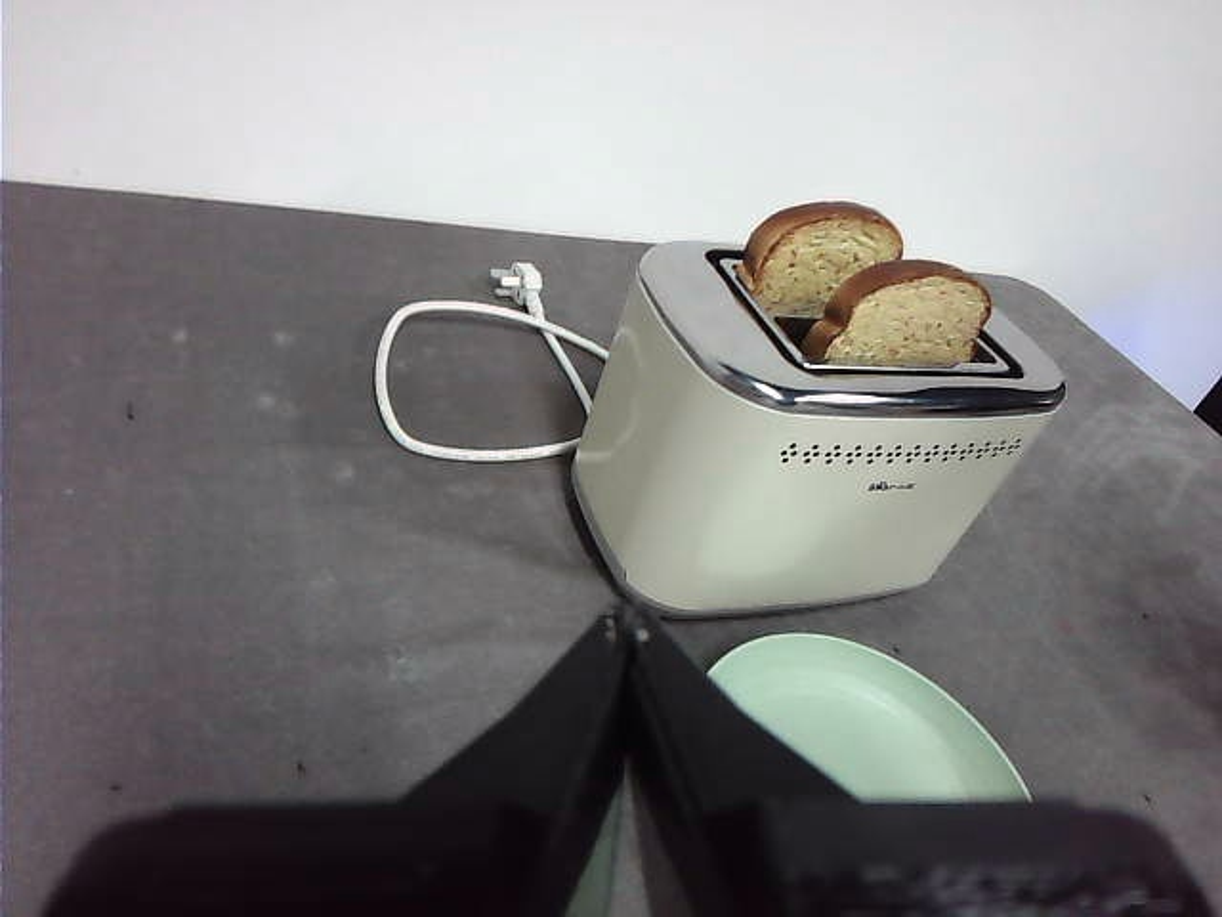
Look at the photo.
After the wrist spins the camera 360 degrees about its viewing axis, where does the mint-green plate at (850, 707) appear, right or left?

right

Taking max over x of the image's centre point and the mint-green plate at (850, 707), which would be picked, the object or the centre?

the object

